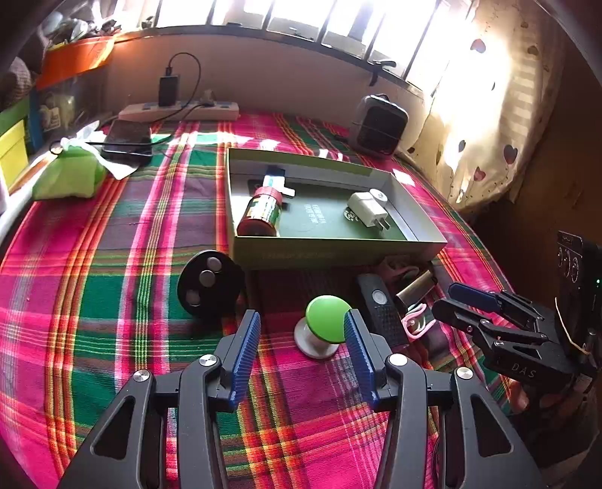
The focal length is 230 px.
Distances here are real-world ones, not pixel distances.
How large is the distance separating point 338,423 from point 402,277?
5.87 inches

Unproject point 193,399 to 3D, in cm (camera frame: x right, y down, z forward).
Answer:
(-3.3, 4.4, 5.5)

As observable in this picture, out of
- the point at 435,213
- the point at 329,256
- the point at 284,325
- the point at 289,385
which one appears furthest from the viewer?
the point at 435,213

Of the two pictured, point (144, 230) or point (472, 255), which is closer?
point (144, 230)

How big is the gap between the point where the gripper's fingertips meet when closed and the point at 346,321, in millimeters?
30

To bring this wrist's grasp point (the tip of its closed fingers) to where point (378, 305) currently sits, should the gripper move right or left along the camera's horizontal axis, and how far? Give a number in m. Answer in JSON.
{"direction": "right", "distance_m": 0.058}

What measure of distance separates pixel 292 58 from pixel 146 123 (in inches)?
14.61

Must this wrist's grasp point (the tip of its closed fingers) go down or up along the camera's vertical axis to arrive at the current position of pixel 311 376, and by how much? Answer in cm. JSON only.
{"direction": "down", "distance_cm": 4.4}

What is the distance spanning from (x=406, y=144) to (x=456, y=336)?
2.125ft

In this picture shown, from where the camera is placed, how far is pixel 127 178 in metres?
0.206

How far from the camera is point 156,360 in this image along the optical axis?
112 millimetres

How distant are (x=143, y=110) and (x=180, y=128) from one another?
0.117 meters

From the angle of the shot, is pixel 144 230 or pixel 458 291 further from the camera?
pixel 458 291

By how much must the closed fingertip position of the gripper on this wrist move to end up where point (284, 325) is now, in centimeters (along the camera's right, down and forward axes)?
(-1.1, 1.3, 2.6)

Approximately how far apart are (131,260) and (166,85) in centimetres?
38.9

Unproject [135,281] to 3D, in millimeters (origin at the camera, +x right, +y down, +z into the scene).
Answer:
(-122, 19, 139)

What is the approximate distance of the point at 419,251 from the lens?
23.0cm

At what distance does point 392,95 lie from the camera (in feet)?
1.722

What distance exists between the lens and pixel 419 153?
63.3cm

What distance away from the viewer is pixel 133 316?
0.124m

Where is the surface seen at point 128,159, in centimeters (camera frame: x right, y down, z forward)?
(-21.1, -11.9, 21.0)

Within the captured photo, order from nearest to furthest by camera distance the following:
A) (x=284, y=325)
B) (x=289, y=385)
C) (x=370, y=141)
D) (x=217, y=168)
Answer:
(x=289, y=385) → (x=284, y=325) → (x=217, y=168) → (x=370, y=141)

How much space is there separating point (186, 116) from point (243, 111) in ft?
0.510

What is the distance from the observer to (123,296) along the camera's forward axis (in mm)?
129

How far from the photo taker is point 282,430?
10.8 cm

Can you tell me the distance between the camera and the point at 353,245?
0.613 feet
